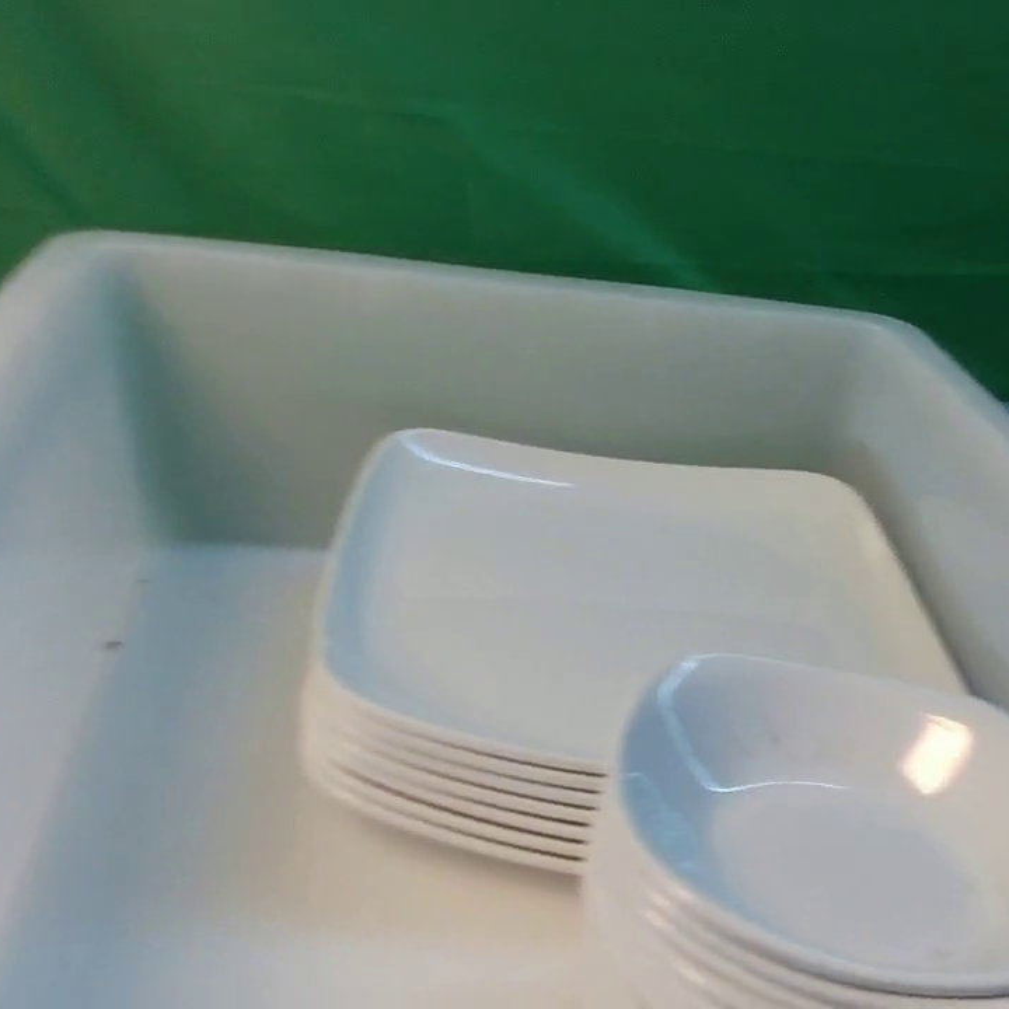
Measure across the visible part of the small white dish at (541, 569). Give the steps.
Physical span: about 23.8 cm
Opposite edges: (325, 581), (945, 651)
Span in the image = sqrt((945 - 325)^2 + (651 - 581)^2) = 624 px
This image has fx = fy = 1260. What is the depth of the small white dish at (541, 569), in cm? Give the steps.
Depth = focal length * physical span / span in the image = 1260 * 23.8 / 624 = 48.1 cm
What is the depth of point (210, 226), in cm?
58.3
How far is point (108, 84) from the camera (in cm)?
54.6
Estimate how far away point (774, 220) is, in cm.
64.6
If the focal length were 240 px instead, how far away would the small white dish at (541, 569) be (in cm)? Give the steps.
Depth = focal length * physical span / span in the image = 240 * 23.8 / 624 = 9.2 cm
